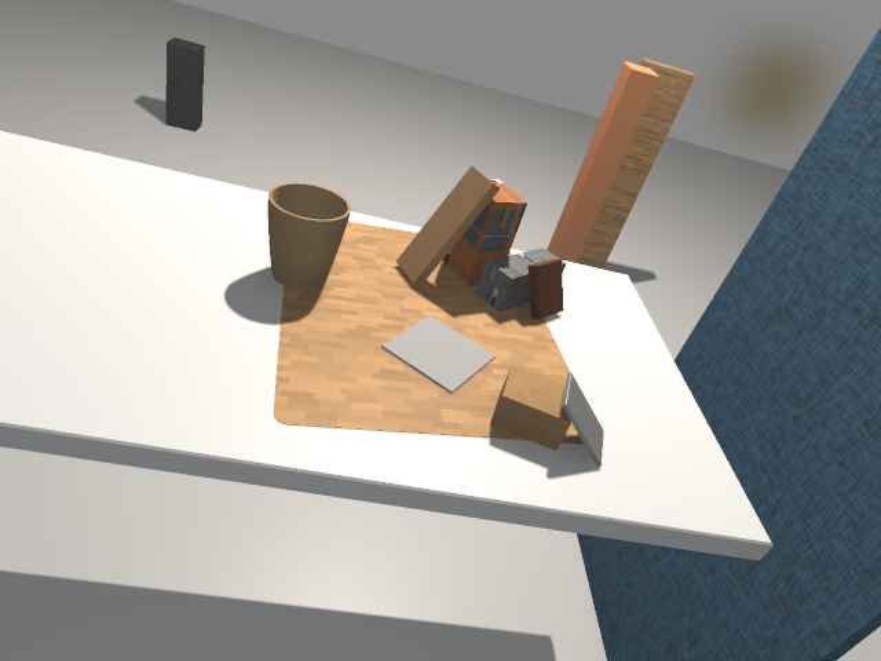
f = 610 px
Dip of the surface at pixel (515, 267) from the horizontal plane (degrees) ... 0
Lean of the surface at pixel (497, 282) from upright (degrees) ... 0
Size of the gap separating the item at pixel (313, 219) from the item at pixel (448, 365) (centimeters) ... 12
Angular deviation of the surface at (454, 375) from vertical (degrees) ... 90
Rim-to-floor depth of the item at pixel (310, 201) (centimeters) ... 10
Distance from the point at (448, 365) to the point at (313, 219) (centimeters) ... 22
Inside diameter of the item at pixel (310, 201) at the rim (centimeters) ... 9
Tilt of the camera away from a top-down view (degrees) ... 56
